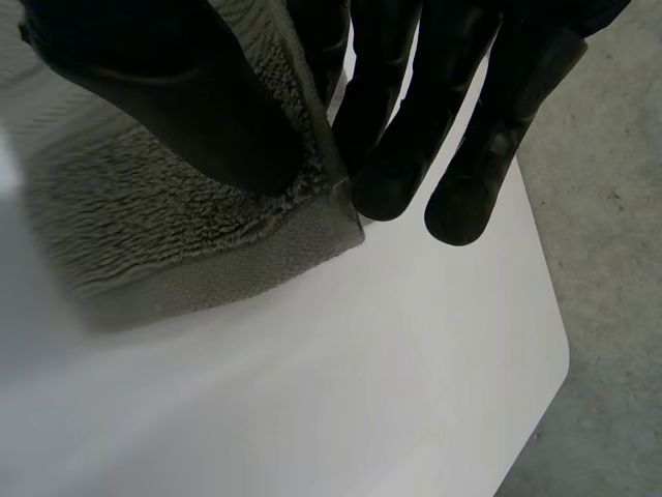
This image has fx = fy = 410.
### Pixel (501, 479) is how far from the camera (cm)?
42.6 cm

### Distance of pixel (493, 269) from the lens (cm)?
49.0 cm

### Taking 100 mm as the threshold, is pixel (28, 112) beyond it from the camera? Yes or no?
yes

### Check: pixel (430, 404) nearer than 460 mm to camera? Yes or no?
yes

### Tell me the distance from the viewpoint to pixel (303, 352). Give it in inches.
10.8 in

